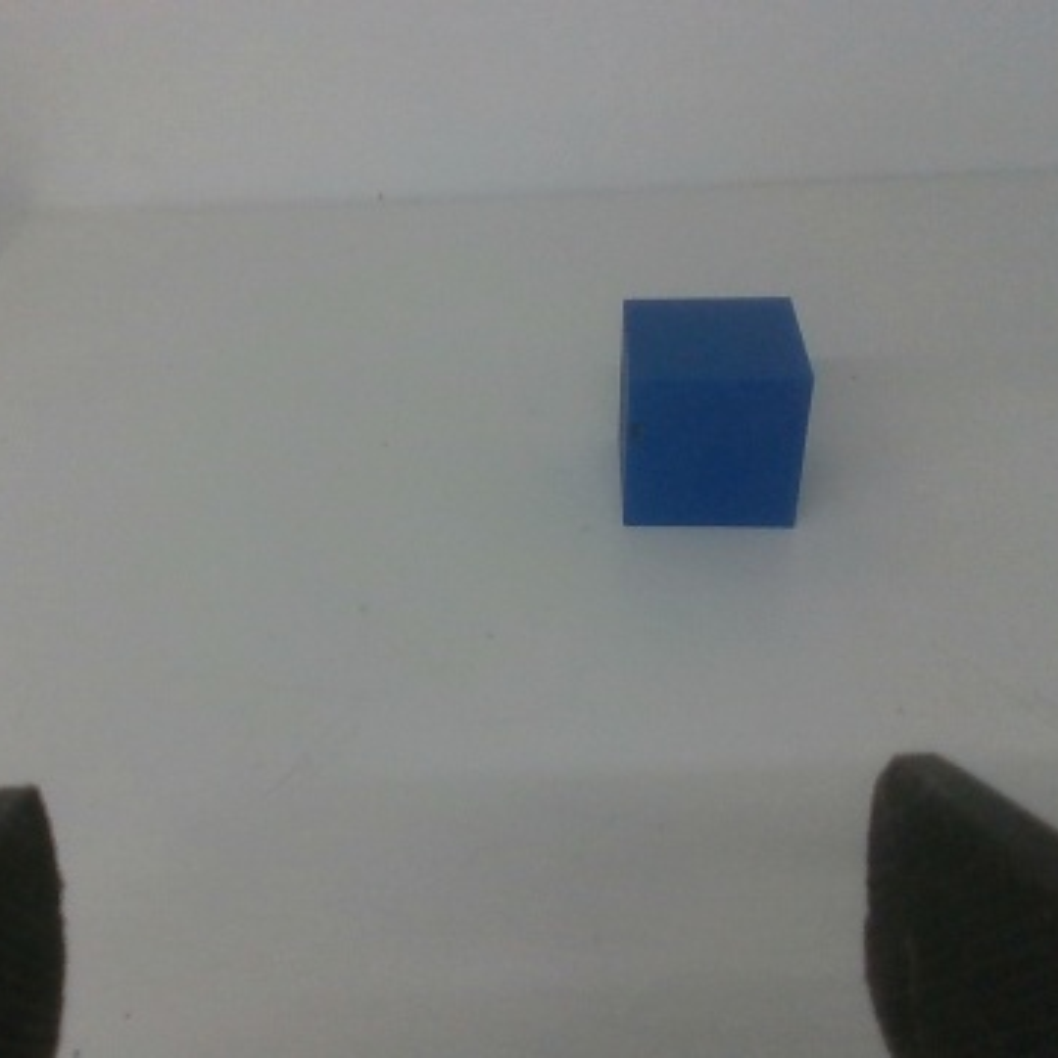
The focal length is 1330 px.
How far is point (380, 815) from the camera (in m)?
0.294
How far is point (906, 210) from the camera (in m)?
0.572
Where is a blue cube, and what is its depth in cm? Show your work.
Position in the image: (715, 365)
Opposite edges: (717, 301), (717, 524)
Apparent size = 524 - 301 = 223 px
Real size: about 6.4 cm
Distance from the camera = focal length * real size / apparent size = 1330 * 6.4 / 223 = 38.2 cm
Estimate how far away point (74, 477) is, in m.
0.417
